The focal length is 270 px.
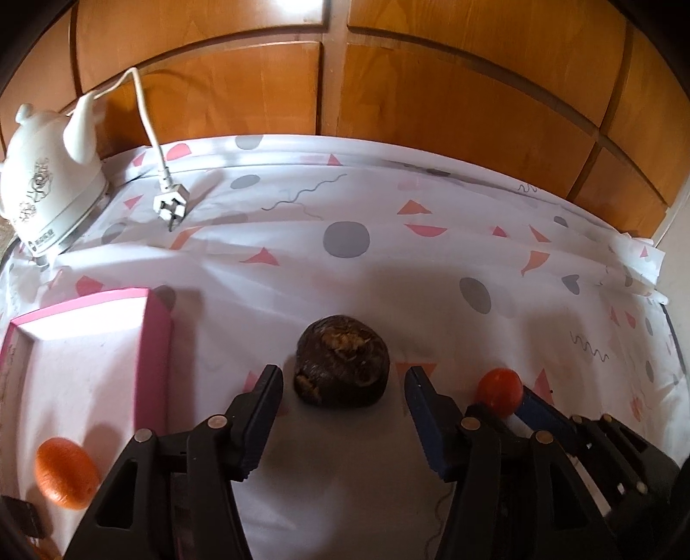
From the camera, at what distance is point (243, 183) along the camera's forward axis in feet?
0.742

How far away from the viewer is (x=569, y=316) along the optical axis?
0.563 feet

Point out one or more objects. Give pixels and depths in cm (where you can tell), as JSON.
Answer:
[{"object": "orange", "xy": [65, 478]}, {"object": "pink tray", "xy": [153, 345], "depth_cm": 10.4}, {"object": "dark brown fruit", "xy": [343, 366], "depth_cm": 11.2}]

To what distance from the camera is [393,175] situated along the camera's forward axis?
242mm

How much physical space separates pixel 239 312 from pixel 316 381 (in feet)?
0.210

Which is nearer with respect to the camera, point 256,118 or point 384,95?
point 384,95

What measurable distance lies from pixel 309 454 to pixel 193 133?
352mm

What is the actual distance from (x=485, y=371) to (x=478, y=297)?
55mm

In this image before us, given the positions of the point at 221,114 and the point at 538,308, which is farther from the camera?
the point at 221,114

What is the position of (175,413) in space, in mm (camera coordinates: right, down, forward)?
(-82, 56, 103)

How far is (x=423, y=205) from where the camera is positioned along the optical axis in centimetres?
21.9

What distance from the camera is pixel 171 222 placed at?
0.608 ft

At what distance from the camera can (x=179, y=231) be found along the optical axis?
0.175m

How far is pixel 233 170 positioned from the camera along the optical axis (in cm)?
24.0

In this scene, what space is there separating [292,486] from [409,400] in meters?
0.065

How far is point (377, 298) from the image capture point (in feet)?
0.521

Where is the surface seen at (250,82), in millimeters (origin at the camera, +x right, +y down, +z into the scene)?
(-99, -236, 200)
